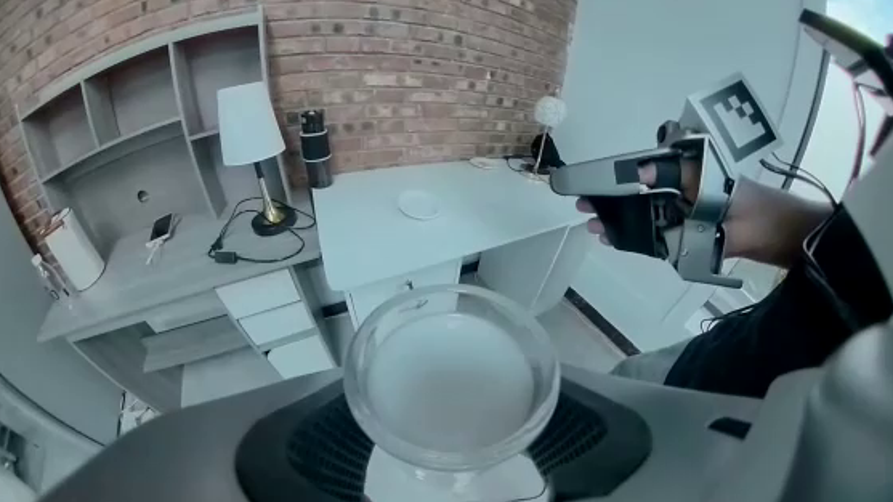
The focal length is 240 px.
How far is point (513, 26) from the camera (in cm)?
83.5
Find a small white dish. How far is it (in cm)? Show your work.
Location: (420, 204)
Endpoints: (398, 205), (440, 205)
Span in pixels = 440 - 398 = 42 px
Actual span ≈ 12.4 cm
Depth = focal length * actual span / span in pixels = 240 * 12.4 / 42 = 70.9 cm
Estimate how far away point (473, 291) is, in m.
0.083
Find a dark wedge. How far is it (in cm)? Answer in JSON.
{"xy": [634, 223], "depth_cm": 19.6}
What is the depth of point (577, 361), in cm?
111.7
